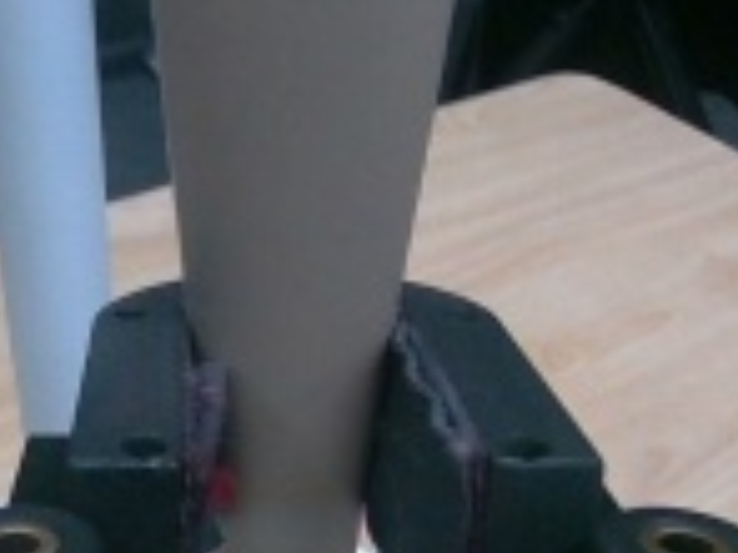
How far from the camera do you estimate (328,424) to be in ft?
0.309

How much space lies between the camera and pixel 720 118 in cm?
175.3

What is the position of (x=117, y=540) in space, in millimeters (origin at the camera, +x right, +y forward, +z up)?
(-18, 74, -18)

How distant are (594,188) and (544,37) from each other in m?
1.023

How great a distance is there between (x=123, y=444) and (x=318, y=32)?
0.031m

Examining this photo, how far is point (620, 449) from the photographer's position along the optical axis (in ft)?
1.335

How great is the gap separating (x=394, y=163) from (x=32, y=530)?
3.7 centimetres

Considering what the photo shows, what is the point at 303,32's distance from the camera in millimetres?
71

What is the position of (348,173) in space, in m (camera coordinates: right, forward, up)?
(-0.002, 0.079, 0.007)

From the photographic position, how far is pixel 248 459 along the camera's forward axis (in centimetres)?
9.6

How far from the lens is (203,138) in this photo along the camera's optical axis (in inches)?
3.07

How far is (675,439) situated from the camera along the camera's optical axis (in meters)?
0.412

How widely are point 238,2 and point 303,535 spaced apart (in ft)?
0.173

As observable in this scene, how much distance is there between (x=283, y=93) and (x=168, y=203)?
17.97 inches

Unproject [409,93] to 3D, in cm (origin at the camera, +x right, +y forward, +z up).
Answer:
(0.2, 7.8, 1.3)

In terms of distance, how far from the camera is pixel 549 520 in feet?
0.256

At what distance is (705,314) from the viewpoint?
0.475 m
